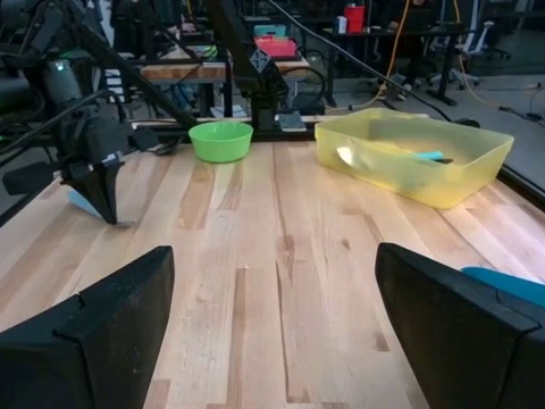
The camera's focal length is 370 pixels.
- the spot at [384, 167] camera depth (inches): 21.8
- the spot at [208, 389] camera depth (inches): 10.9
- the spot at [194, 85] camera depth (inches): 74.6
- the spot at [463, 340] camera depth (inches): 3.1
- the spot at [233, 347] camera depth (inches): 12.3
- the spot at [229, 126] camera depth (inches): 27.8
